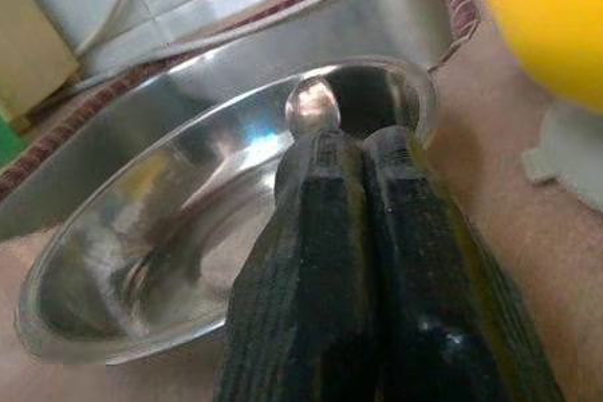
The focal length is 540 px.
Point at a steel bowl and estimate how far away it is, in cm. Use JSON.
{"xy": [134, 276], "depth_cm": 21.2}
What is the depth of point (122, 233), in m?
0.226
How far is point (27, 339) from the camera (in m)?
0.146
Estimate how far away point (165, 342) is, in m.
0.125
